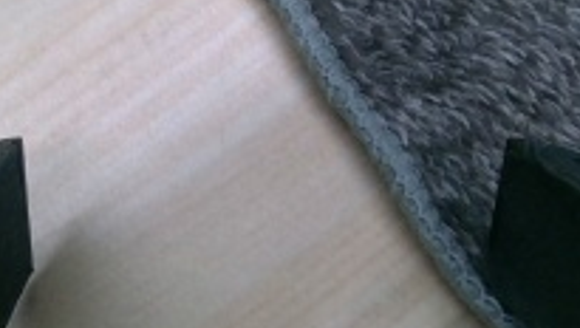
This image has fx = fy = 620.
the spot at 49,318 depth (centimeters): 10
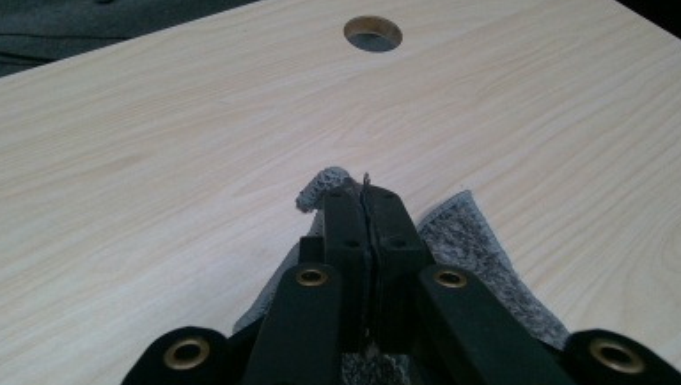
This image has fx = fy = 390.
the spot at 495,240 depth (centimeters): 23
